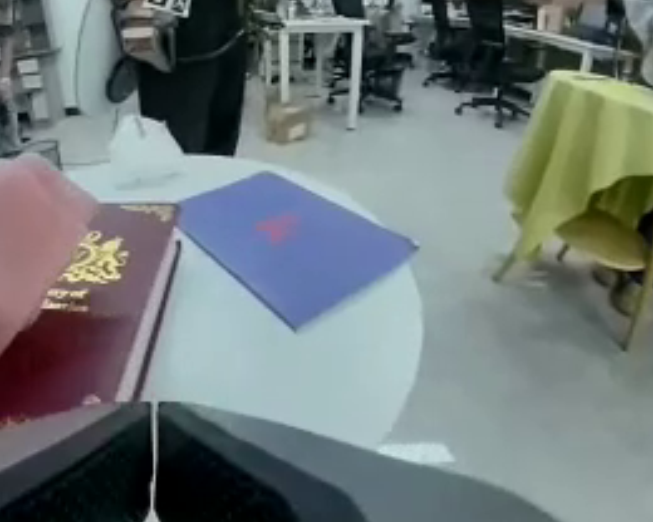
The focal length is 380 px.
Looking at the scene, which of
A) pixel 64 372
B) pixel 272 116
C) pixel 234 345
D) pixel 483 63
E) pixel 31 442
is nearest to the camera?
pixel 31 442

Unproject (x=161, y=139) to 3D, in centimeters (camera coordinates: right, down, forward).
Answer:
(-20.1, -15.7, 43.9)

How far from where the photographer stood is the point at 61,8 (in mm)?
2468

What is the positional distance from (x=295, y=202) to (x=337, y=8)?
3102 mm

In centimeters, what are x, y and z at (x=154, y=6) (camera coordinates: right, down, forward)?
(-32.2, -54.9, 64.8)

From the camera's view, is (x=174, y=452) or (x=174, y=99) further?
(x=174, y=99)

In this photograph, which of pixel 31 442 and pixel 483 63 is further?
pixel 483 63

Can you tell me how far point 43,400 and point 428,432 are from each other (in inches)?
39.67

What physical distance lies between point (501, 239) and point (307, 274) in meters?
1.668

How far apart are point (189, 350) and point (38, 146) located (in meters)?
2.139

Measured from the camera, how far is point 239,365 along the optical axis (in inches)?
9.42

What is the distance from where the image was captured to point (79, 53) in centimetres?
86.5

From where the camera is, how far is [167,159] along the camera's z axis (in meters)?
0.437

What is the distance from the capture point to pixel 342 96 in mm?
3543

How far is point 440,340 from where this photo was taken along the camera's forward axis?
1.263 metres

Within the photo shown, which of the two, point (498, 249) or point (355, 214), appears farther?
point (498, 249)

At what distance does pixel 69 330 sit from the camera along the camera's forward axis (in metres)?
0.178

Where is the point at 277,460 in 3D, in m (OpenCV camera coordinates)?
(-0.007, 0.040, 0.075)

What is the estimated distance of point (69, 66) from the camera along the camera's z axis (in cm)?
275.4

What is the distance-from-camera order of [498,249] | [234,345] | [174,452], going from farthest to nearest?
[498,249] > [234,345] > [174,452]

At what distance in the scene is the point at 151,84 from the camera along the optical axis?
0.845m

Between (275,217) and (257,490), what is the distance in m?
0.329

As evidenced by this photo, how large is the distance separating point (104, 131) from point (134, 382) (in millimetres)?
3131
